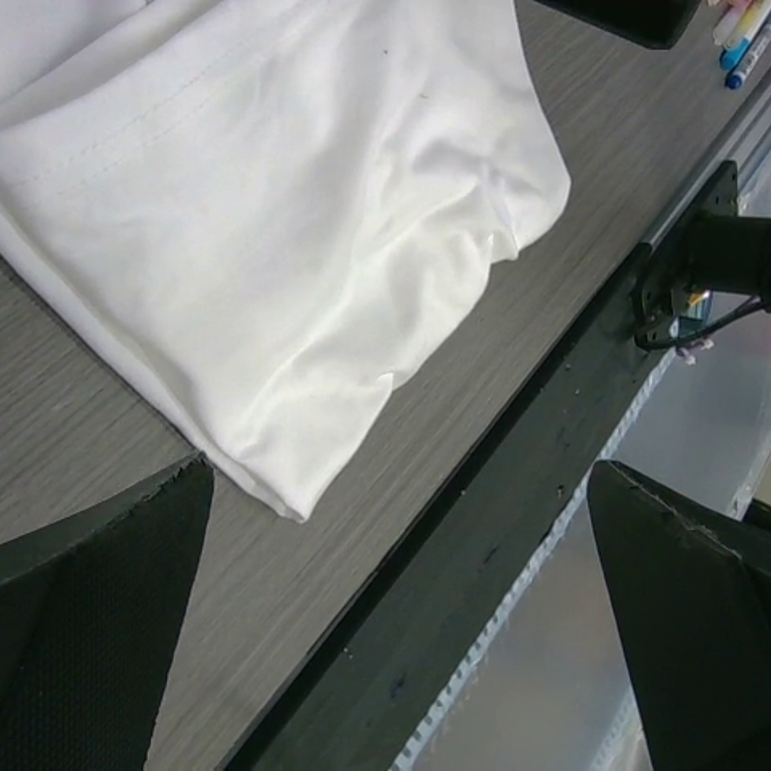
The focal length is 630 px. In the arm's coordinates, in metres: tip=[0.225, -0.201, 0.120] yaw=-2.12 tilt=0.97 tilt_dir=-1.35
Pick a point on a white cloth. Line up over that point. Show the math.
White cloth: pixel (265, 196)
Where the gripper would land: (206, 392)
Gap right in the picture ≈ 0.025 m
Gap up in the picture ≈ 0.063 m
Picture right, in the arm's axes = (cos(yaw), sin(yaw)) = (cos(-2.12), sin(-2.12)) = (-0.522, -0.853)
Picture up, in the arm's axes = (-sin(yaw), cos(yaw)) = (0.853, -0.522)
Move = gap right × picture right + gap up × picture up = 0.025 × (-0.522, -0.853) + 0.063 × (0.853, -0.522) = (0.041, -0.054) m
Goal = tip + move = (0.225, -0.201) + (0.041, -0.054) = (0.266, -0.255) m
Distance to move = √(0.041² + (-0.054)²) = 0.068 m
Lined up already (within 0.02 m)? 0.068 ≥ 0.02, so no
